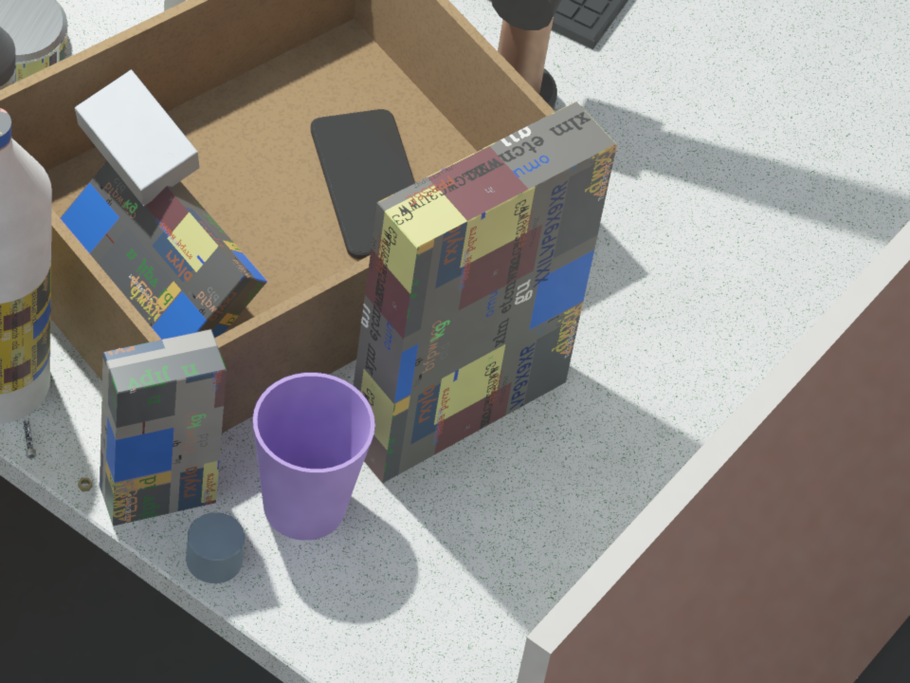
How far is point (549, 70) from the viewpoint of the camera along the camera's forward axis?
9.549 feet

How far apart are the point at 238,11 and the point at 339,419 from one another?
0.41 m

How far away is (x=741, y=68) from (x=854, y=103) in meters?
0.10

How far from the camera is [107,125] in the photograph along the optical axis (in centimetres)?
266.6

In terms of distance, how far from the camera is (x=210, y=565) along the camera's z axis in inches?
100.38

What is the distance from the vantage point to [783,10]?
2979 millimetres

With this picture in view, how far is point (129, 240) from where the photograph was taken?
2685 millimetres

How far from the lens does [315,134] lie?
9.278 ft

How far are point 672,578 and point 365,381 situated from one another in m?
0.30

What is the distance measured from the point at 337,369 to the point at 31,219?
1.116ft

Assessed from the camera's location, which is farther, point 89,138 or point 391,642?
point 89,138

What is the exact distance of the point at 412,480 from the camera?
2.65 meters

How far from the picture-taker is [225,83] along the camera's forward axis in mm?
2862

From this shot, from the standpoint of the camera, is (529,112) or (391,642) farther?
(529,112)

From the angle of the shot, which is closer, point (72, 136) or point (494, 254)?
point (494, 254)

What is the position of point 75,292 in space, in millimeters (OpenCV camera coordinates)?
(-293, -38, 2631)

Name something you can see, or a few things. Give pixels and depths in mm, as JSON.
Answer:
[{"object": "cup", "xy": [314, 440], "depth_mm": 2608}, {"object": "block", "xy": [136, 138], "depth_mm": 2663}]

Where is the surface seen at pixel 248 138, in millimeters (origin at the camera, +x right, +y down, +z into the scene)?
(-171, -168, 2828)
